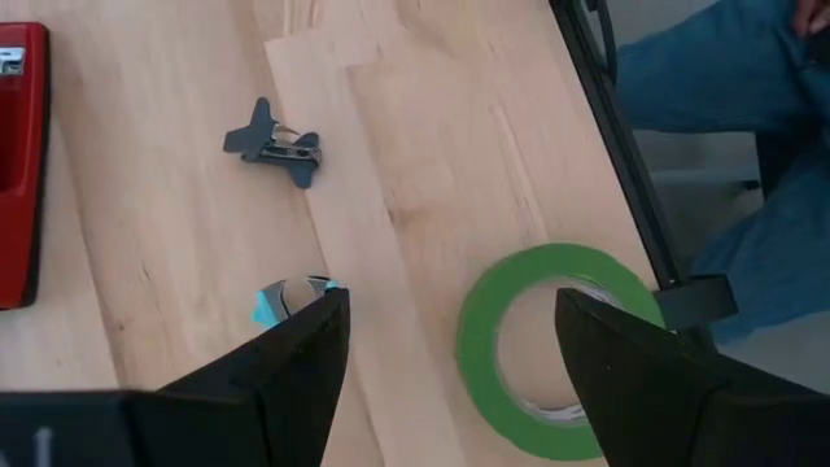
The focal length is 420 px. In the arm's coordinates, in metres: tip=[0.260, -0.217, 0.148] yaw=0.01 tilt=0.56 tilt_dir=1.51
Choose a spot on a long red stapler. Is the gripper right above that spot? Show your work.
Long red stapler: pixel (23, 36)
Going straight down, the gripper lands at: (426, 320)
Error right in the picture ≈ -0.249 m
Error up in the picture ≈ 0.174 m
Picture right, in the arm's axes = (cos(yaw), sin(yaw)) = (cos(0.01), sin(0.01)) = (1.000, 0.010)
Picture up, in the arm's axes = (-sin(yaw), cos(yaw)) = (-0.010, 1.000)
Move = error right × picture right + error up × picture up = -0.249 × (1.000, 0.010) + 0.174 × (-0.010, 1.000) = (-0.251, 0.172) m
New position = tip + move = (0.260, -0.217) + (-0.251, 0.172) = (0.009, -0.045) m
Length of the move = √((-0.251)² + 0.172²) = 0.304 m
Lined up (within 0.02 m)? 0.304 ≥ 0.02, so no
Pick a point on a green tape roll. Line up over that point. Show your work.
Green tape roll: pixel (554, 440)
Going straight down, the gripper lands at: (426, 320)
Error right in the picture ≈ 0.070 m
Error up in the picture ≈ -0.066 m
Picture right, in the arm's axes = (cos(yaw), sin(yaw)) = (cos(0.01), sin(0.01)) = (1.000, 0.010)
Picture up, in the arm's axes = (-sin(yaw), cos(yaw)) = (-0.010, 1.000)
Move = error right × picture right + error up × picture up = 0.070 × (1.000, 0.010) + (-0.066) × (-0.010, 1.000) = (0.071, -0.065) m
New position = tip + move = (0.260, -0.217) + (0.071, -0.065) = (0.331, -0.282) m
Length of the move = √(0.071² + (-0.065)²) = 0.096 m
Lined up to begin with (within 0.02 m)? 0.096 ≥ 0.02, so no
